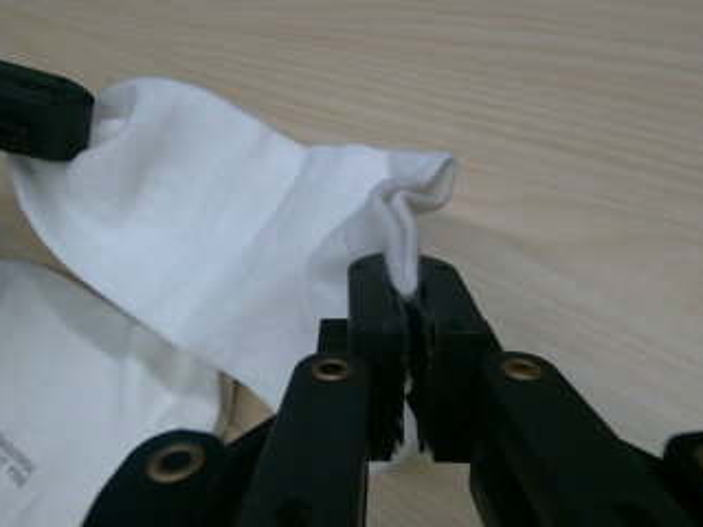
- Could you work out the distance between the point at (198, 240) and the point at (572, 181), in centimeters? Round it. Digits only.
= 14
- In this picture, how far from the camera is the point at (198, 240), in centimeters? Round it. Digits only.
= 18
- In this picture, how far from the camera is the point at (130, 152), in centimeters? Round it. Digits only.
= 17
